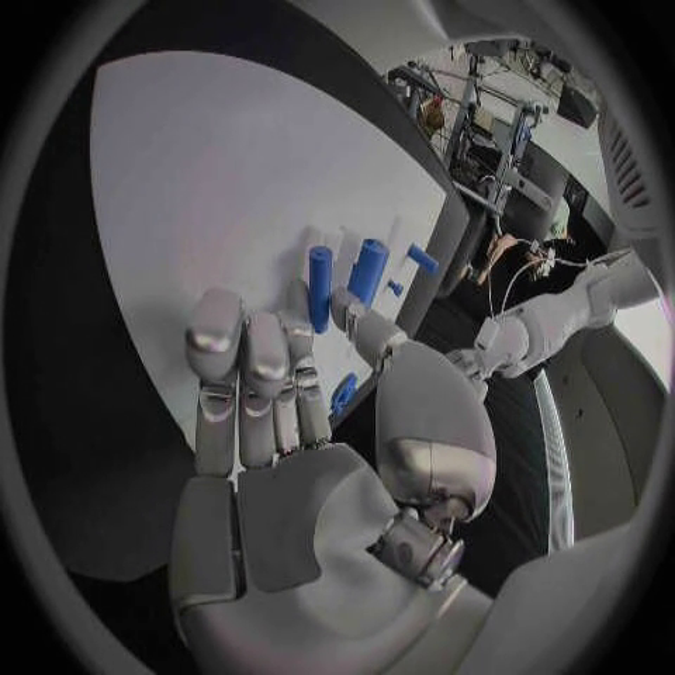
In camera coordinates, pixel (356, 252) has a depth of 16.5 centimeters.
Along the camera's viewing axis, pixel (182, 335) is 8.8 centimeters out.
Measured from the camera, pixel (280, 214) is 9.7 centimeters away.
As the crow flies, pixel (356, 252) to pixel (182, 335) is 14.7 centimeters.
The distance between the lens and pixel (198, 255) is 7.6 centimeters.
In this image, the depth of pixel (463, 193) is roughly 84.9 centimeters.
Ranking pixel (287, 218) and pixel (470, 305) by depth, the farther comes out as pixel (470, 305).
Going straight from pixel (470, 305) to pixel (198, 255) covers 297.6 centimeters.
